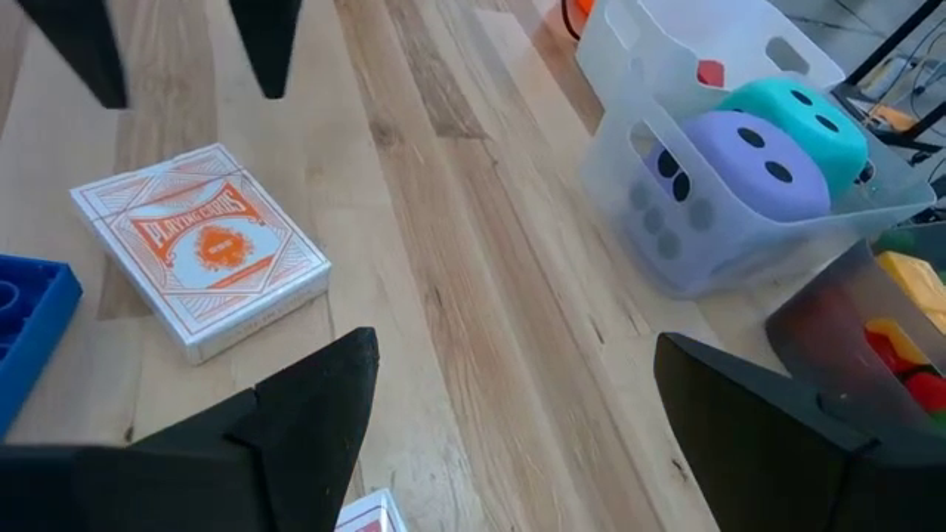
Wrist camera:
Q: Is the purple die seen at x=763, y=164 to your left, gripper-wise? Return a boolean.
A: False
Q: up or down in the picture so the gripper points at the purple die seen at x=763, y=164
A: Direction: up.
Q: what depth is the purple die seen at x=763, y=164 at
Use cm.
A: 25.9 cm or so.
